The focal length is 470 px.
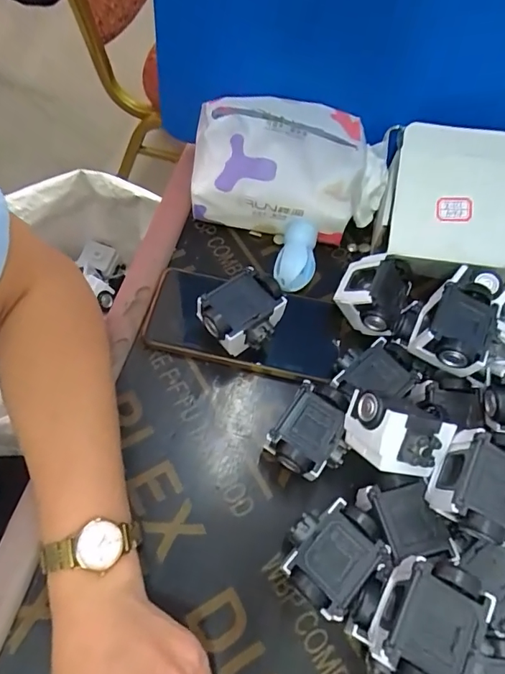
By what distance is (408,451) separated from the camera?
0.958 feet

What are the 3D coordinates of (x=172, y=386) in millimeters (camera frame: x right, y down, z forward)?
(-64, 40, 372)

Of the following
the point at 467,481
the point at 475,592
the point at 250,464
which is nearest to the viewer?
the point at 475,592

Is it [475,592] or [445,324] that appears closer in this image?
[475,592]

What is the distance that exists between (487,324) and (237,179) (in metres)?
0.224

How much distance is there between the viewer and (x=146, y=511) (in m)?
0.326

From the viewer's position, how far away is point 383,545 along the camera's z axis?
0.958 ft

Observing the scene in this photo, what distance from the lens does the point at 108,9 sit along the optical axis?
94.7 centimetres

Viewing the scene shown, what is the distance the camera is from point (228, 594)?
0.310m

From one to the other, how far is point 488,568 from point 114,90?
1090 millimetres

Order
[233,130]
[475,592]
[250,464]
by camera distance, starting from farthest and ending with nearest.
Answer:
[233,130] > [250,464] > [475,592]

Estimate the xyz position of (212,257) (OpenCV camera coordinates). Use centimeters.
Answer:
(-3.7, -7.4, 43.1)

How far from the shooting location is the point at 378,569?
0.288m

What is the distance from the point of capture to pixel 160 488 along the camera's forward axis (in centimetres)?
33.6

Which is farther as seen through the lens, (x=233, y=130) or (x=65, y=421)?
(x=233, y=130)

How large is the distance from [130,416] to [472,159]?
1.122ft

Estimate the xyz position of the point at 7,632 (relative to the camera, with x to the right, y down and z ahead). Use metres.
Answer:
(-0.151, 0.182, 0.287)

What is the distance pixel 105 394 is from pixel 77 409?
0.066 ft

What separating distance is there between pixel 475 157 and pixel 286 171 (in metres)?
0.154

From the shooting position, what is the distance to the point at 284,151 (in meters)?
0.387

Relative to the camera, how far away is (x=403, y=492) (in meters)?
0.311

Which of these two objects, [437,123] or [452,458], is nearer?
[452,458]

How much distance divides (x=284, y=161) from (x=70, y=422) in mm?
264
